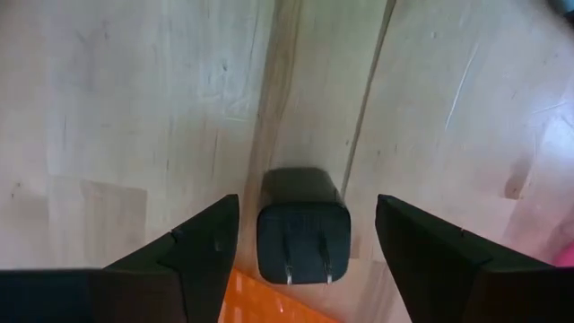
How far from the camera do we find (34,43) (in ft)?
0.373

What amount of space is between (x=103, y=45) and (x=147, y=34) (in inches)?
0.72

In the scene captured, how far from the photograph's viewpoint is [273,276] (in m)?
0.101

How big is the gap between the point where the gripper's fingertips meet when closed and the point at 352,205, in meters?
0.035

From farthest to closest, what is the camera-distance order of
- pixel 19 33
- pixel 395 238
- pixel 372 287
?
pixel 372 287 > pixel 19 33 > pixel 395 238

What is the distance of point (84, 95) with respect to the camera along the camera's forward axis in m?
0.120

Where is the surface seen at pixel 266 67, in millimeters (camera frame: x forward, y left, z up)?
(120, 8, 38)

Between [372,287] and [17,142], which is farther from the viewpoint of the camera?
[372,287]

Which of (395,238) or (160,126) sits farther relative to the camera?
(160,126)

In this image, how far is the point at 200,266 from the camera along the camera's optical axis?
0.068 m

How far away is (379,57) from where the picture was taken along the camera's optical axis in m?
0.120

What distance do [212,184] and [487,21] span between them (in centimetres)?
13.5

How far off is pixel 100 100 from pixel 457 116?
154mm

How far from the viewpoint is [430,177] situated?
135 mm

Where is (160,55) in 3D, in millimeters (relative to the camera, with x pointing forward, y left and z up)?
(117, 51, 42)

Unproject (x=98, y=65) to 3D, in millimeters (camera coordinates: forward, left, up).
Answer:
(117, 76, 38)

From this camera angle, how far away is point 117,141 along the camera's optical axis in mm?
125

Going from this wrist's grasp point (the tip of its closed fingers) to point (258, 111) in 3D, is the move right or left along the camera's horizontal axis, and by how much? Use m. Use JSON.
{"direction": "left", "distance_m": 0.022}

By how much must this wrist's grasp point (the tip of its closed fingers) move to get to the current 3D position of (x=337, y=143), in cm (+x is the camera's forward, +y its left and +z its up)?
(2.0, -1.3, 2.6)

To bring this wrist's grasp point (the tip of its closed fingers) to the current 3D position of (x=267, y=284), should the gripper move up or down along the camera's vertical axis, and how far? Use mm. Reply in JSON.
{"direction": "down", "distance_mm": 44}

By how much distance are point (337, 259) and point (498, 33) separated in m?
0.113

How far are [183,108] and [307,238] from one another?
0.243ft

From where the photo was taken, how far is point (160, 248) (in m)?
0.066

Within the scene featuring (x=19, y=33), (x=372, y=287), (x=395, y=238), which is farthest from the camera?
(x=372, y=287)

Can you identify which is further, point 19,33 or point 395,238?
point 19,33

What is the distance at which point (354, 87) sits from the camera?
0.123 meters

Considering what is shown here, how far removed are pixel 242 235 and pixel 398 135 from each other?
3.37 inches
